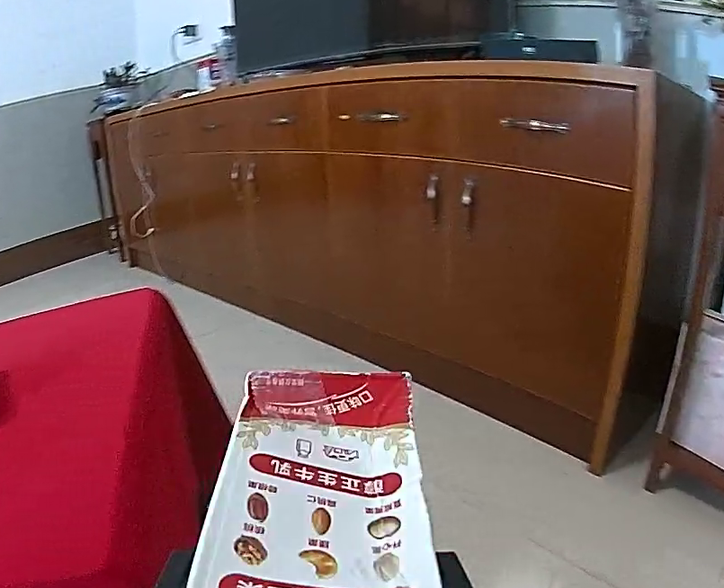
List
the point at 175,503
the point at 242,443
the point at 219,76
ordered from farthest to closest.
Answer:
the point at 219,76, the point at 175,503, the point at 242,443

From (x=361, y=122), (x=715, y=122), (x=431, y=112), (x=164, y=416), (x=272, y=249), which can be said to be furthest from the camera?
(x=272, y=249)

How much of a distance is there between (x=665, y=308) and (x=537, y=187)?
1.249 feet

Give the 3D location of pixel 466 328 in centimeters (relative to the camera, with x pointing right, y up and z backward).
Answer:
(22.8, -7.1, -119.7)

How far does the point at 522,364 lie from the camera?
3.634 ft

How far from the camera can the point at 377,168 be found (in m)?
1.262

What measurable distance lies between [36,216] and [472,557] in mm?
2807

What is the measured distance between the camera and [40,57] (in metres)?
2.429

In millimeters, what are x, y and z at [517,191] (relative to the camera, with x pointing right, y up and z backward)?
(293, 203, -1015)

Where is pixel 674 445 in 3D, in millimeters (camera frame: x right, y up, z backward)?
(612, -255, -918)

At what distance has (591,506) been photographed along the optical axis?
920mm

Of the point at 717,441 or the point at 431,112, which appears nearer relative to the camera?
the point at 717,441

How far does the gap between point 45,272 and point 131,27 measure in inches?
59.03

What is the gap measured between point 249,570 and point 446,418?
3.821 ft

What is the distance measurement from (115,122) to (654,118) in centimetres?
218.1

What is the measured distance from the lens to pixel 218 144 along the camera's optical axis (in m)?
1.710

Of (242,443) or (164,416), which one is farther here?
(164,416)

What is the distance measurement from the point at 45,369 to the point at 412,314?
925 millimetres

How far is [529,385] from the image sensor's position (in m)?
1.107

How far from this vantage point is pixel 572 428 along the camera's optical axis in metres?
1.052

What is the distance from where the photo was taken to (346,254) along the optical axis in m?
1.421

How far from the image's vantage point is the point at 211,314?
1.877 metres

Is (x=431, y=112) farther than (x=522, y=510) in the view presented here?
Yes
